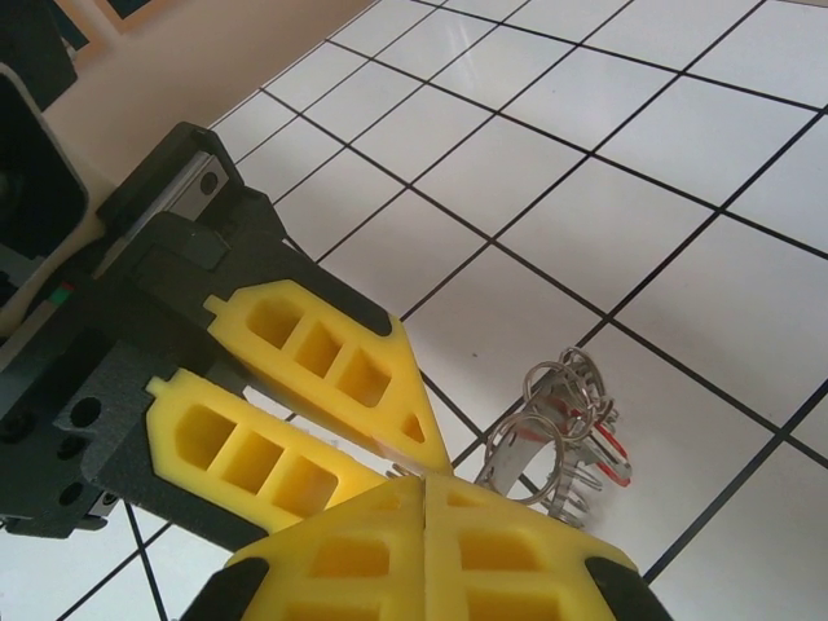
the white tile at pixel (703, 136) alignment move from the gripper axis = 19.3 centimeters to the right / 2.8 centimeters up
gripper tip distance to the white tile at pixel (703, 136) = 35.3 centimeters
